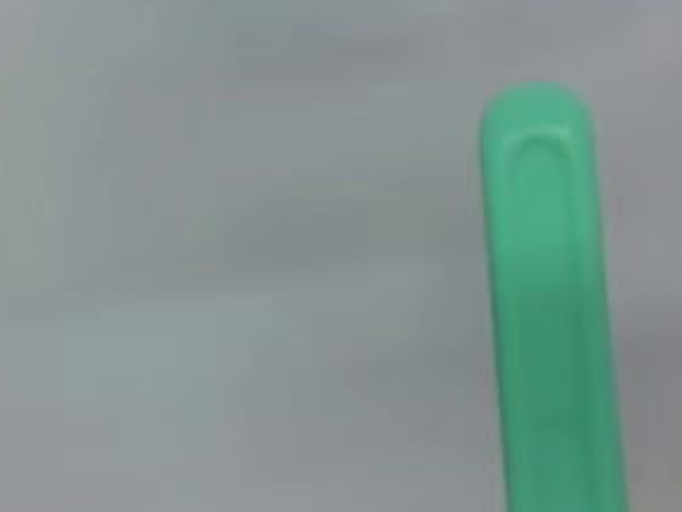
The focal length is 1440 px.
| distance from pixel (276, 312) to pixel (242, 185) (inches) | 1.9 |
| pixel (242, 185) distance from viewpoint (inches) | 16.2 |
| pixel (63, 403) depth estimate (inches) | 14.4 |
